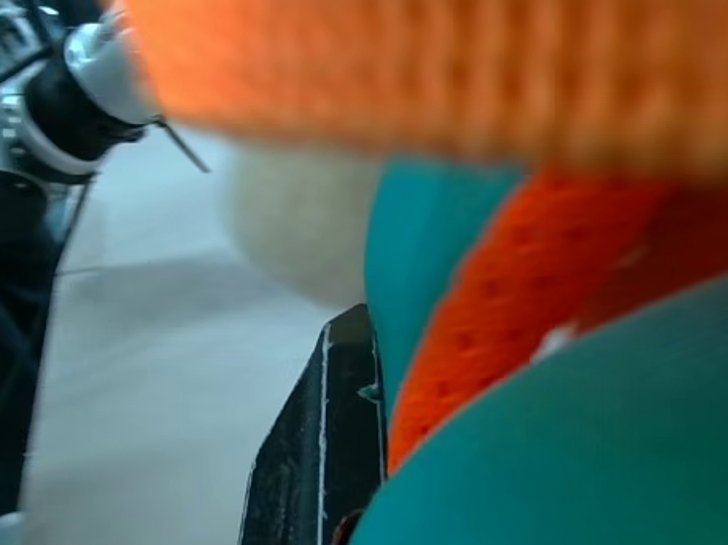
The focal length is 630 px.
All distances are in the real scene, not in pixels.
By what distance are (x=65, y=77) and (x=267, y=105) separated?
0.31 m

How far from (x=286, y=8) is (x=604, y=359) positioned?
0.04 m

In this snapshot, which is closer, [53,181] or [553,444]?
[553,444]

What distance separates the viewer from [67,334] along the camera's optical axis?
381mm

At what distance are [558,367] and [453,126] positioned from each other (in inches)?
0.86

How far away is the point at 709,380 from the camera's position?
0.151ft

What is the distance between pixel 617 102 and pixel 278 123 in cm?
2.5

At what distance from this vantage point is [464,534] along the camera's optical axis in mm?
51

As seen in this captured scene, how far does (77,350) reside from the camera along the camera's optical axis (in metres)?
0.37

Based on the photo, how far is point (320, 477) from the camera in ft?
0.21

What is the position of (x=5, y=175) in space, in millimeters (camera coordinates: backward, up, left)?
(-331, 53, 195)

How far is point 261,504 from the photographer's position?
6.9cm

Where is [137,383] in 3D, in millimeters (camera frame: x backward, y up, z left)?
(-336, -60, 122)

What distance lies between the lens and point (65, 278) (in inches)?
16.96

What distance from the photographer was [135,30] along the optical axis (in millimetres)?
57

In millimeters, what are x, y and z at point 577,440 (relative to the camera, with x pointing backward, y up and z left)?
(-49, -13, -16)

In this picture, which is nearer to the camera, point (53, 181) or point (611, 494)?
point (611, 494)

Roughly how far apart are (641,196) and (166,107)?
0.04 metres

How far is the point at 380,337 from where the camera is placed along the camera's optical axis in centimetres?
6.9

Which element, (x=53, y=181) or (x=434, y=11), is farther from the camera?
(x=53, y=181)
